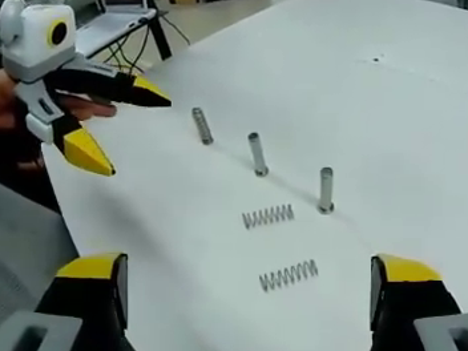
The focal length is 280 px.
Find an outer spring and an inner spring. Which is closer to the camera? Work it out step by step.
Outer spring: at (286, 275), depth ≈ 23.4 cm
Inner spring: at (269, 216), depth ≈ 29.0 cm
Depths: 23.4 < 29.0
Answer: outer spring
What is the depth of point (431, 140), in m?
0.313
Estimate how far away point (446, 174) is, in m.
0.269
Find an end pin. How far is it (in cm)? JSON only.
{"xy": [202, 125], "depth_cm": 38.3}
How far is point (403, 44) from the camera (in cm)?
53.3
